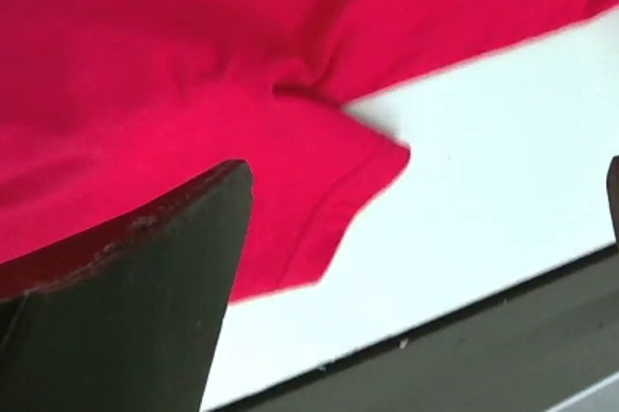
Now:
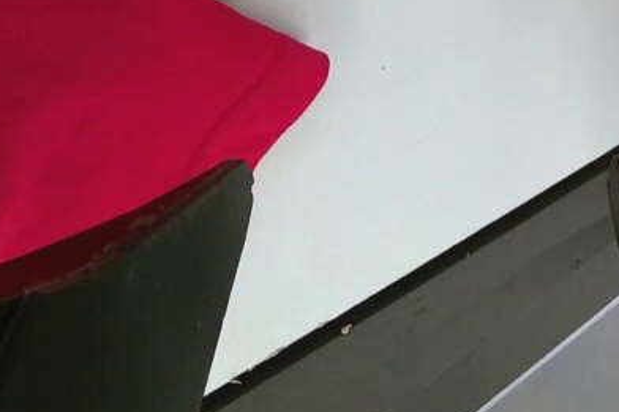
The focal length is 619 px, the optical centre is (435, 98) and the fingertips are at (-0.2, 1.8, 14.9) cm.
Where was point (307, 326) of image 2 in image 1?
[376, 336]
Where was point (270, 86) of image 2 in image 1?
[368, 169]
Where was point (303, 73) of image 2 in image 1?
[390, 162]
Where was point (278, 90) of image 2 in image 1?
[372, 172]
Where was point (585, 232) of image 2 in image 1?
[606, 299]
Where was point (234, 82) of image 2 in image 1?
[345, 165]
